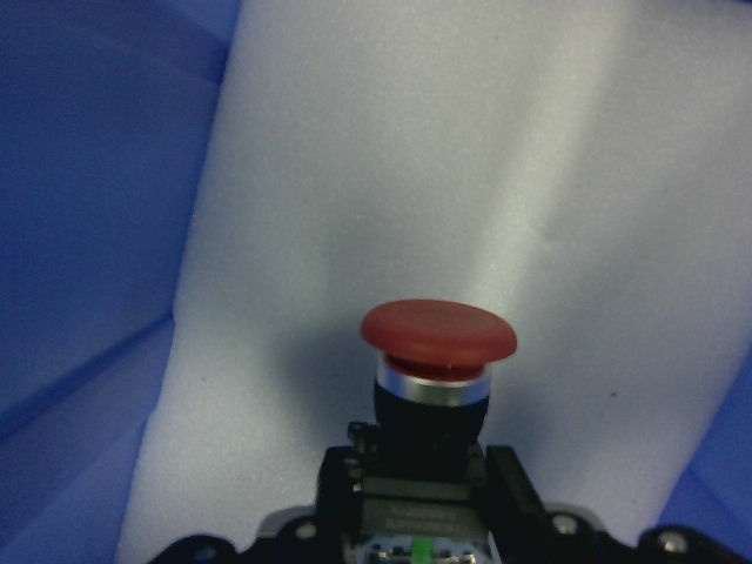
(1) What's the move from fingertips to the red button, per gripper axis?
1: right 0.3 cm, then down 4.6 cm, then back 1.6 cm 2: right 0.3 cm, then up 4.6 cm, then back 1.6 cm
Solution: 2: right 0.3 cm, then up 4.6 cm, then back 1.6 cm
